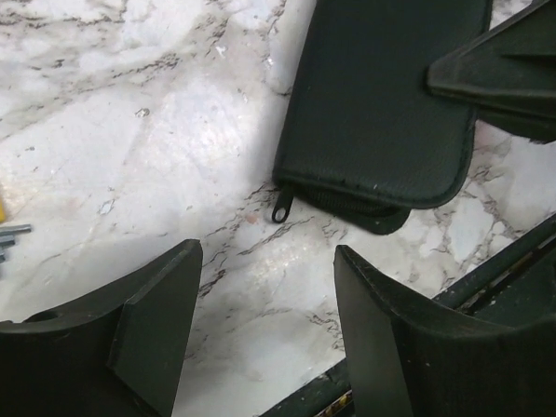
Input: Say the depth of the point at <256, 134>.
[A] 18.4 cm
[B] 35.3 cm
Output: A
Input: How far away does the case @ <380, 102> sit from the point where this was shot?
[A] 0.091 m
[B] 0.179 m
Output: B
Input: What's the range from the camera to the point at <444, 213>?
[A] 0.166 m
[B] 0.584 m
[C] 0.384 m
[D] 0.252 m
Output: D
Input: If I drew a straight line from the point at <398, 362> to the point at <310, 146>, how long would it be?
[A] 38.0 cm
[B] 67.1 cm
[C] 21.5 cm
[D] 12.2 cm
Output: D
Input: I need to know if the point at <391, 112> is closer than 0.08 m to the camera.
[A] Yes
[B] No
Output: B
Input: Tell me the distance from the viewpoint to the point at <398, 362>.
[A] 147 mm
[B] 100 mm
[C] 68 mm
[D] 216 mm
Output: C
